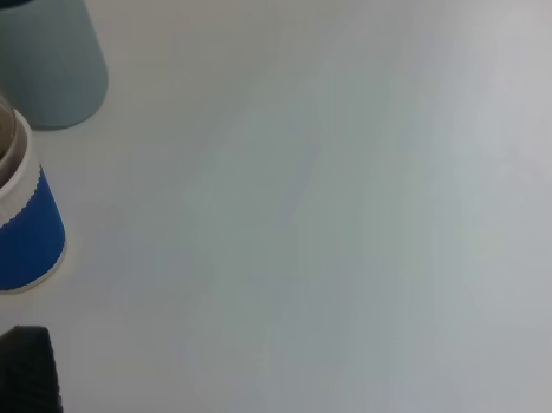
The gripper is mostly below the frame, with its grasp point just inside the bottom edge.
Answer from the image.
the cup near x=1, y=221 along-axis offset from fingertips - 20.6 cm
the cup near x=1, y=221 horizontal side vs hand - left
